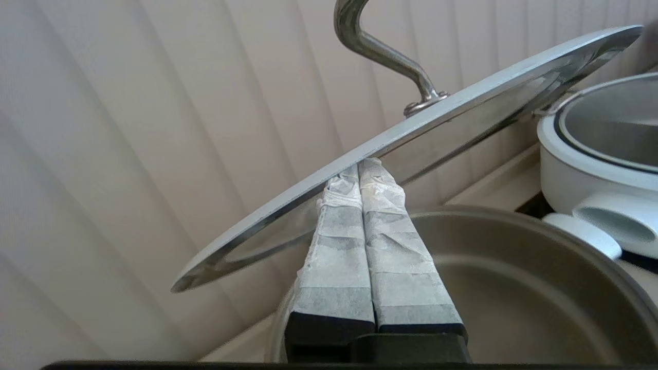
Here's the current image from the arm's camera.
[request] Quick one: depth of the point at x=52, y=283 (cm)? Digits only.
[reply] 34.0
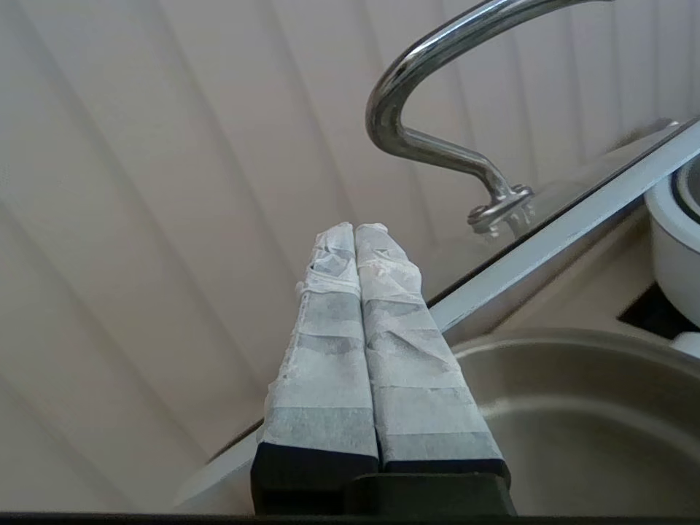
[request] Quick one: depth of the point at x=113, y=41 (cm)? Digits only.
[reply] 26.5
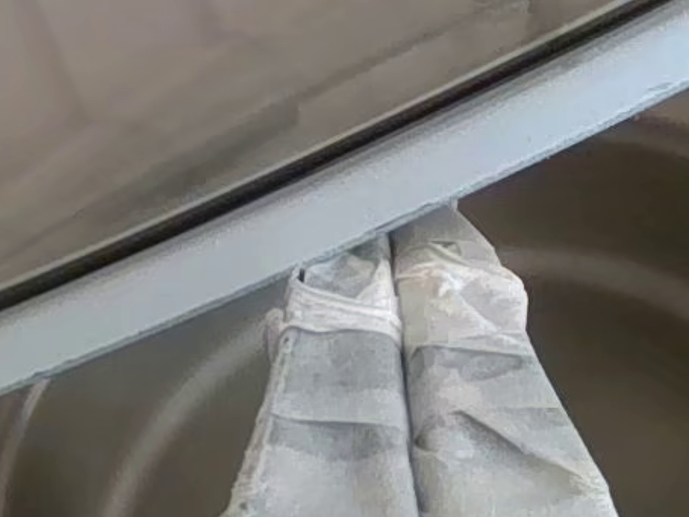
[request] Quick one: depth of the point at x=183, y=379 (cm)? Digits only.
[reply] 41.8
